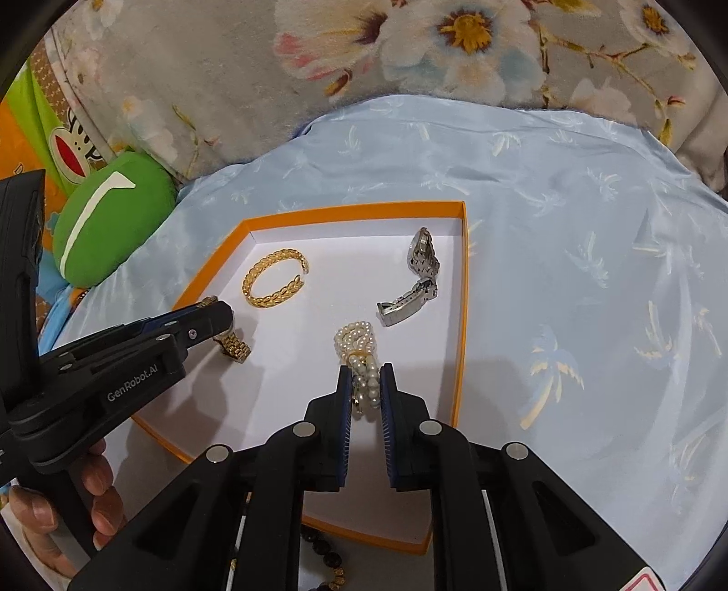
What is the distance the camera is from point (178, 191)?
0.488 metres

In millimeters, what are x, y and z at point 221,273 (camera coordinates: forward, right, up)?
(231, -131, 29)

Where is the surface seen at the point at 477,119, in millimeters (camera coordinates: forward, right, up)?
(261, 133, 221)

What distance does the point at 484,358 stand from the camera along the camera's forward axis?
13.9cm

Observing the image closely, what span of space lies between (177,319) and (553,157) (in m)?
0.349

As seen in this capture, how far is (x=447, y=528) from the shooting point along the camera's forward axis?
41mm

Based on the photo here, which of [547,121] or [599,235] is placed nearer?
[599,235]

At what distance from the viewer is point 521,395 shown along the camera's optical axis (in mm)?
120

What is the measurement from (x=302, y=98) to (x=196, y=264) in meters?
0.291

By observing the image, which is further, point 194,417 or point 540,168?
point 540,168

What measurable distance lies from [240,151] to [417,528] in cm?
55.8

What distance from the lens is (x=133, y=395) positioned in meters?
0.068

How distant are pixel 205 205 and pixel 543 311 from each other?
0.438 m

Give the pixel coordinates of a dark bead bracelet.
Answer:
(328, 559)

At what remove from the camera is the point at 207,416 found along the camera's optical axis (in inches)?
5.98

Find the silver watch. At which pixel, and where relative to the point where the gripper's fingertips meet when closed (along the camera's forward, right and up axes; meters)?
[425, 262], offset (0.051, 0.038, 0.065)

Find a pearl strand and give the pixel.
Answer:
(357, 346)

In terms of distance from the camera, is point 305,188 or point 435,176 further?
point 305,188

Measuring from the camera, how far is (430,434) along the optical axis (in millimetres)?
72

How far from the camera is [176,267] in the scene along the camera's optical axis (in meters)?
0.292
